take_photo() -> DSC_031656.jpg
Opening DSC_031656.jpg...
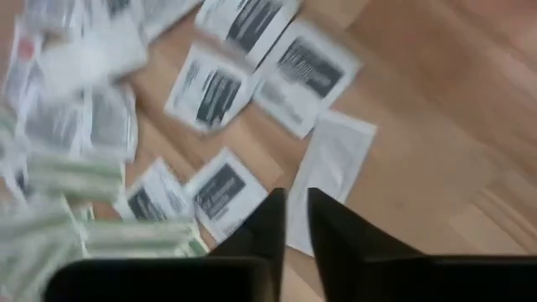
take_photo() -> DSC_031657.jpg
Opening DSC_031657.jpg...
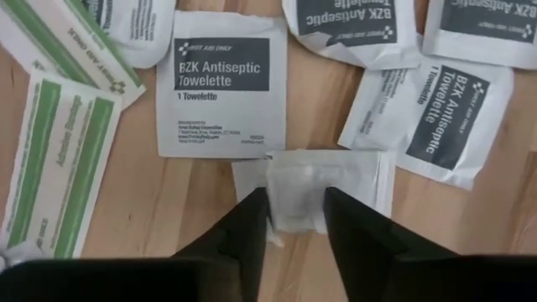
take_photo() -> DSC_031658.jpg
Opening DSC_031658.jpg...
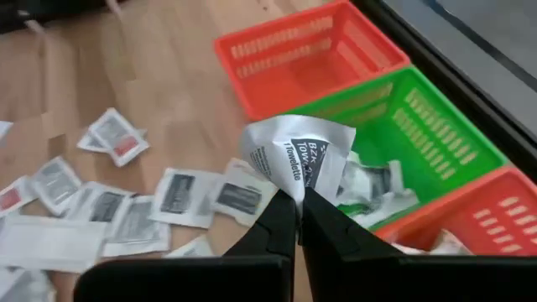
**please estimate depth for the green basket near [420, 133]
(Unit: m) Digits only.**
0.243

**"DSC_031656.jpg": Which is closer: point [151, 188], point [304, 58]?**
point [304, 58]

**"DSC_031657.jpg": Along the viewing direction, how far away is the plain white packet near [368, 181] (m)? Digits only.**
0.106

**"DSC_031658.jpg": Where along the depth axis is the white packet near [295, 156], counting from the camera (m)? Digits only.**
0.107

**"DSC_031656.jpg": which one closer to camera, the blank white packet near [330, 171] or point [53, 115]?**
blank white packet near [330, 171]

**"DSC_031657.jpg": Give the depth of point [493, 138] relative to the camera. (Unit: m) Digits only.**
0.102

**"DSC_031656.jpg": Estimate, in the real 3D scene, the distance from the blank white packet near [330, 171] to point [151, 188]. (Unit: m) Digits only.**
0.128

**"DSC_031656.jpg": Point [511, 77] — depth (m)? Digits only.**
0.142

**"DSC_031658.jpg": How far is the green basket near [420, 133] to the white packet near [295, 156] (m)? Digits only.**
0.184

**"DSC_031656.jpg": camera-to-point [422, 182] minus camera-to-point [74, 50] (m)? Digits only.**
-0.049

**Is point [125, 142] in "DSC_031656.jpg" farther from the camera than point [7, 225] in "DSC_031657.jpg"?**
Yes.

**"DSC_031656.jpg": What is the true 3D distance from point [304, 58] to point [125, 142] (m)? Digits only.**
0.141

